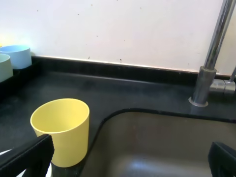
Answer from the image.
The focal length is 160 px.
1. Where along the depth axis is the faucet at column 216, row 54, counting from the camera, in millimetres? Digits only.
344
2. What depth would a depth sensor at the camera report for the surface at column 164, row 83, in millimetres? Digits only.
496
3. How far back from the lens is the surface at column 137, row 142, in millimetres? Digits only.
410
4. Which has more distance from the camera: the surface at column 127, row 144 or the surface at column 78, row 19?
surface at column 78, row 19
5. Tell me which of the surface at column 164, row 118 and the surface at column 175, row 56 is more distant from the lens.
surface at column 175, row 56
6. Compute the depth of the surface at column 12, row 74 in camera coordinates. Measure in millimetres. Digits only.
439
